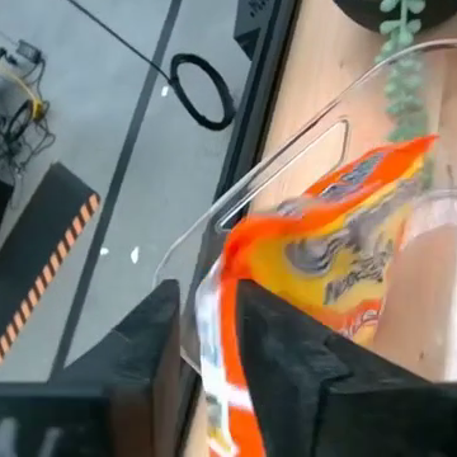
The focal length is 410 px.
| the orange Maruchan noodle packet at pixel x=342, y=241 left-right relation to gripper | right |
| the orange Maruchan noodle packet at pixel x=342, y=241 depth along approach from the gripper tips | 0.02 metres |
